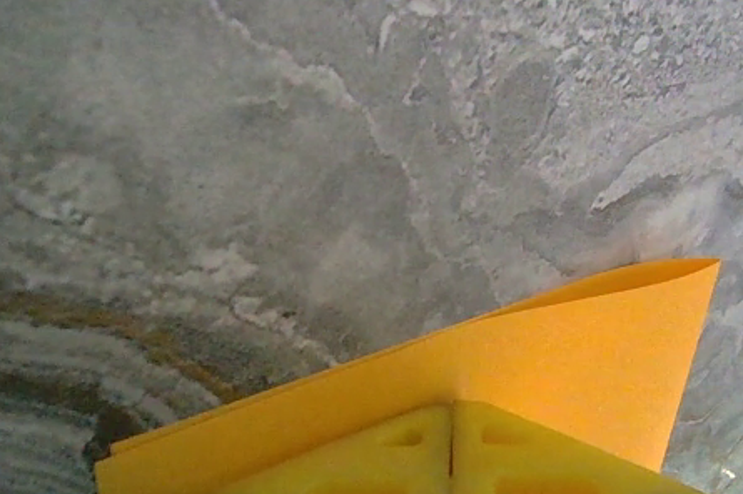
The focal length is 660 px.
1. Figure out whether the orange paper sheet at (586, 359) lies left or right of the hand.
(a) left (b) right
(b) right
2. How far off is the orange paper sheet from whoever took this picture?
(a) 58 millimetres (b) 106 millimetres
(b) 106 millimetres
